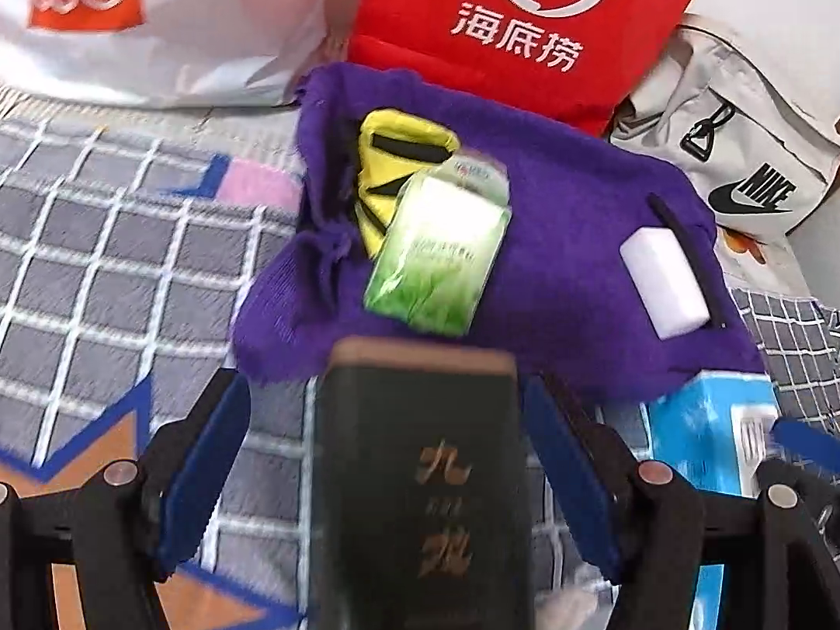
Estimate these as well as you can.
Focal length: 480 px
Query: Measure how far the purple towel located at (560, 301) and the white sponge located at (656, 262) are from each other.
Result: 88 mm
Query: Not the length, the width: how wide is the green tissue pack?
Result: 56 mm
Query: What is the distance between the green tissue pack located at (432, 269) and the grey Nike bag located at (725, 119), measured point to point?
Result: 334 mm
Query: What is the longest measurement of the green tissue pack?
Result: 92 mm
